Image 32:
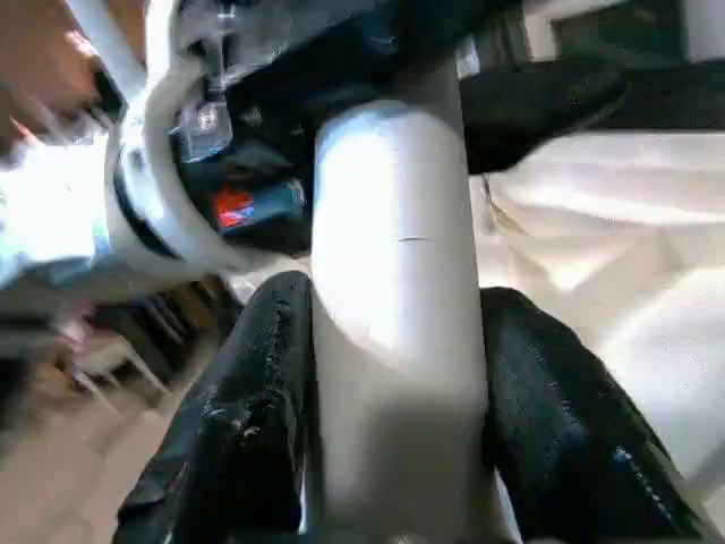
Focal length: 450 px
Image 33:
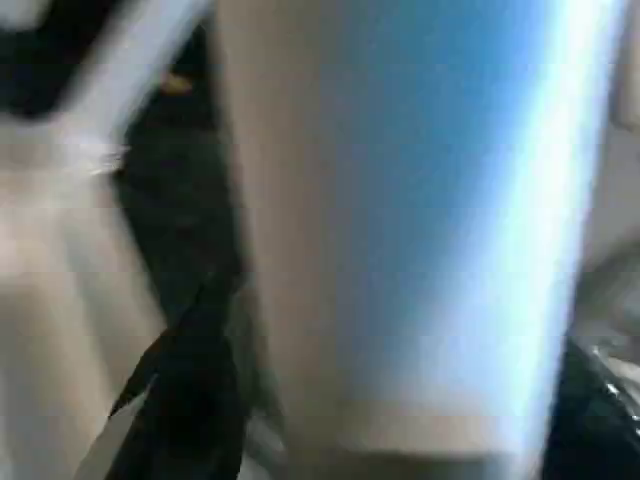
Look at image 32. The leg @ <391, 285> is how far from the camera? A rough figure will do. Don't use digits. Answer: Eight centimetres.
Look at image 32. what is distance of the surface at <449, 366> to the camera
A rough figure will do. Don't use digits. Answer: Eight centimetres.
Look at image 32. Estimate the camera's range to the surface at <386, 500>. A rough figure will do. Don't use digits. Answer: Eight centimetres.
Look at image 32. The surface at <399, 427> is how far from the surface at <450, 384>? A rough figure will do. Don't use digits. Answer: One centimetre.
